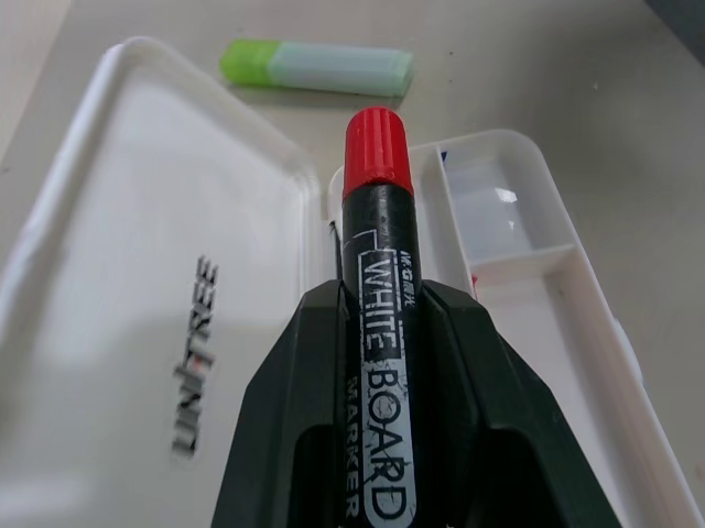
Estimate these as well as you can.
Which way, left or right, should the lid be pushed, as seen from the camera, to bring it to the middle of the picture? right
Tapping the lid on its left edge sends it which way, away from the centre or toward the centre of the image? toward the centre
